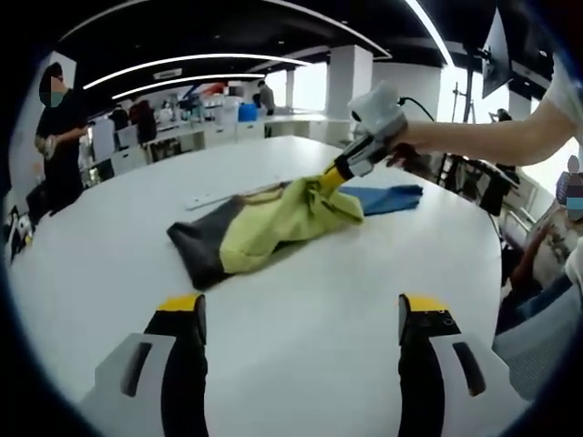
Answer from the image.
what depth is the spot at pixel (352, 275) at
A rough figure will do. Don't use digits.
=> twenty-five centimetres
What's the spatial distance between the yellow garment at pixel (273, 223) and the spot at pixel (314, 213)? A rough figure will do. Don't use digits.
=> eight centimetres
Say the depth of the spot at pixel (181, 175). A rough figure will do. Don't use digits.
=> fifty-six centimetres
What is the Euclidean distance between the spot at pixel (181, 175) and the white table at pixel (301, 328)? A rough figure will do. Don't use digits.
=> sixty-one centimetres
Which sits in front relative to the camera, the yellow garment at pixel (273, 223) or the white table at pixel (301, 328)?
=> the white table
